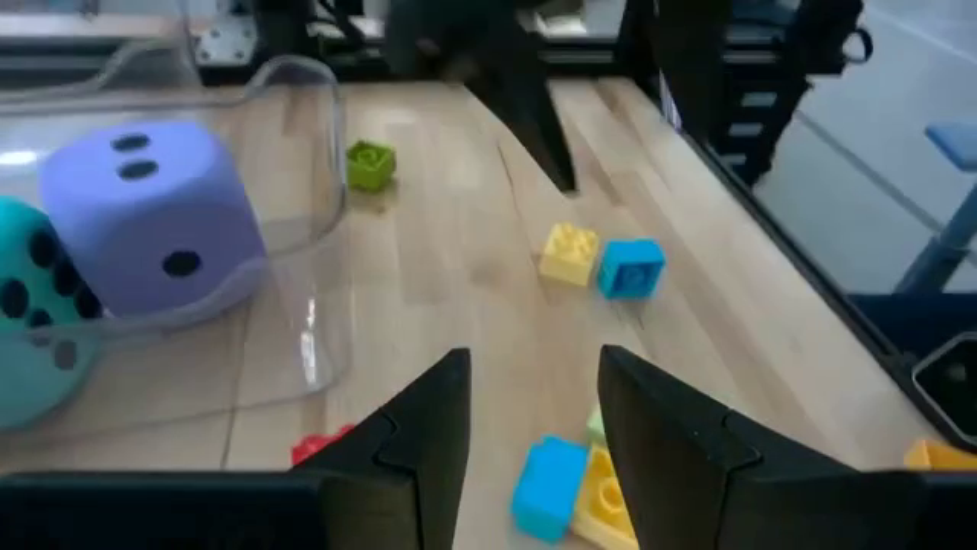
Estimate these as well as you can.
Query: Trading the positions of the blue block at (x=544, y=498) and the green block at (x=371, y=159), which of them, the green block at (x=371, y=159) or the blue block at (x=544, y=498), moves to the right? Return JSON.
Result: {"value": "the green block"}
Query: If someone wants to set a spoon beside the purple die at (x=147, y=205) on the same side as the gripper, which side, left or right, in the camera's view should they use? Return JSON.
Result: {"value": "right"}
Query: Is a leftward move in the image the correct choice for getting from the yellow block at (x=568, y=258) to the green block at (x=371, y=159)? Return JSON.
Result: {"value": "yes"}
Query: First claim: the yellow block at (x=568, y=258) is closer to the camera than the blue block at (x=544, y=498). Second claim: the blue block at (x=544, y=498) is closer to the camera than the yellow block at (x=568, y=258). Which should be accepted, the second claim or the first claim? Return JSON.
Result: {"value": "the second claim"}
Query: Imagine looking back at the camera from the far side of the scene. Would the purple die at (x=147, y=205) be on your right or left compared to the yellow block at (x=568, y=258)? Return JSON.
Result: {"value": "right"}
